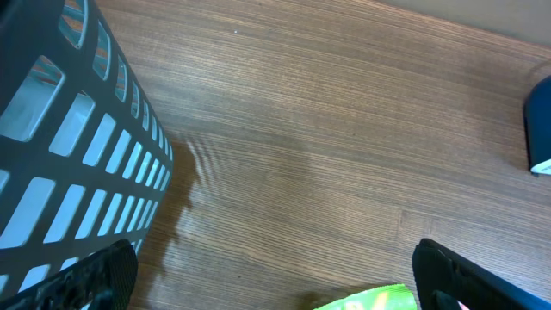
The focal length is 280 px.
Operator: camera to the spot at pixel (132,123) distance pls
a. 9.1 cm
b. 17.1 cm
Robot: b.
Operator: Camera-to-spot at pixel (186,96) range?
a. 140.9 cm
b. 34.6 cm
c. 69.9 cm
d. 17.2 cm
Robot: b.
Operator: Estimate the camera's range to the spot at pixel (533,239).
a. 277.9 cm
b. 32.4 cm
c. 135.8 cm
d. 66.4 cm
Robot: b.
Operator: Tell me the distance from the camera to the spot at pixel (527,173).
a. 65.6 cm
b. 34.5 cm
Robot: b.
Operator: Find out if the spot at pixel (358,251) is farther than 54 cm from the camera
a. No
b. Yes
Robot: a.
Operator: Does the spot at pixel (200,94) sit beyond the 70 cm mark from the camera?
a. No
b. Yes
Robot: a.
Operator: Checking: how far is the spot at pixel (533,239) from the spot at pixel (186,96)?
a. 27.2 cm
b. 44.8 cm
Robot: b.
